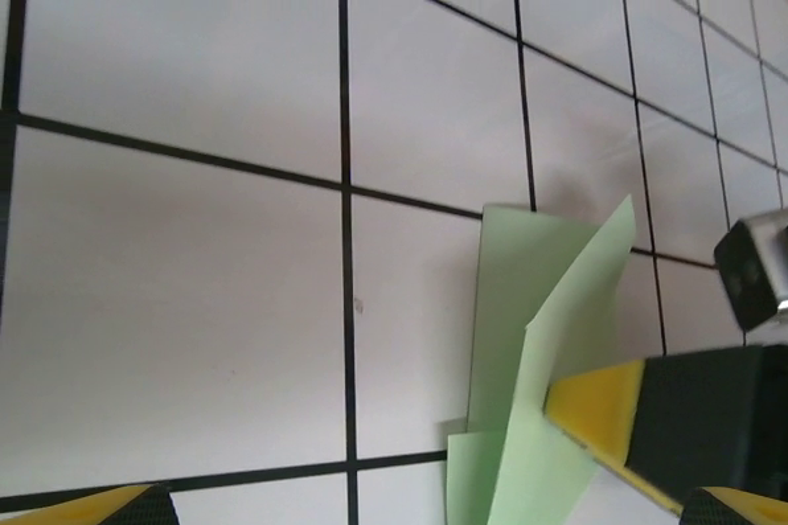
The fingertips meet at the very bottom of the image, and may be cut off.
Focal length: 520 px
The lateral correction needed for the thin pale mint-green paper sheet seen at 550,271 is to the right.
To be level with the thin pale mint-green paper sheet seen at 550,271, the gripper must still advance 167 millimetres.
